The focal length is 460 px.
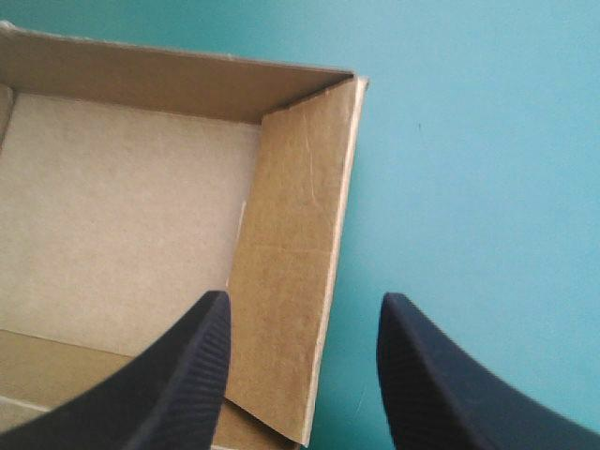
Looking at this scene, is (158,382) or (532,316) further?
(532,316)

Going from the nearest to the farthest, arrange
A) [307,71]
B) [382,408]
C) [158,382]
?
1. [158,382]
2. [307,71]
3. [382,408]

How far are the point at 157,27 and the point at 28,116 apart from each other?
4.67 inches

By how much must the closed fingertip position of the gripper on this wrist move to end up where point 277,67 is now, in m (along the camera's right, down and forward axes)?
(-0.012, -0.102, 0.119)

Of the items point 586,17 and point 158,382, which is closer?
point 158,382

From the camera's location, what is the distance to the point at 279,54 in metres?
0.36

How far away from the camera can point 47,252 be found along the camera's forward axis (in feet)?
1.10

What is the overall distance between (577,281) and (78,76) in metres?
0.35

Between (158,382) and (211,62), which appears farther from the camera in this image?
(211,62)

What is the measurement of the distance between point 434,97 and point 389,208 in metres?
0.09

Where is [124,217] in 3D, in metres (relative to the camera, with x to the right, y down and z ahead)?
(-0.124, 0.010, 0.331)

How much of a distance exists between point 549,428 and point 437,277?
261 millimetres

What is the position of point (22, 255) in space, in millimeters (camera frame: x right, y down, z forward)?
(-200, 38, 337)

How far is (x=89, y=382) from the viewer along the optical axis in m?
0.25

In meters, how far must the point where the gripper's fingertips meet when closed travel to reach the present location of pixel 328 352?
0.21

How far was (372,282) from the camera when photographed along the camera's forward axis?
12.70 inches

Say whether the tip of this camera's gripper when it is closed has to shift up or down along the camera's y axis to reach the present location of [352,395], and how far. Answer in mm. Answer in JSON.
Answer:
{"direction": "down", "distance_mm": 95}

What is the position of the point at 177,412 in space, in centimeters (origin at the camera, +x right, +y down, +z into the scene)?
(-2.0, 3.4, 7.6)

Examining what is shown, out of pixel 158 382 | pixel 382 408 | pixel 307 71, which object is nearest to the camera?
pixel 158 382

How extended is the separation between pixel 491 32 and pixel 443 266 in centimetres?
17.4

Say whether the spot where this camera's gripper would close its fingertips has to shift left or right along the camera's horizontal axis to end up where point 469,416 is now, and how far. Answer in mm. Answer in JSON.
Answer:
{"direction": "right", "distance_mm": 23}

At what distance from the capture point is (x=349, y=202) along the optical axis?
1.095 ft

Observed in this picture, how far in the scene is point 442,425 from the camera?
0.243ft

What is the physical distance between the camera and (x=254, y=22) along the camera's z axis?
0.36 meters

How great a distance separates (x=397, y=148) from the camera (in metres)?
0.34

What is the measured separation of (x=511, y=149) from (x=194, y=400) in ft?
0.99

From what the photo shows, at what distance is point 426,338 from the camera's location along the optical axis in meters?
0.09
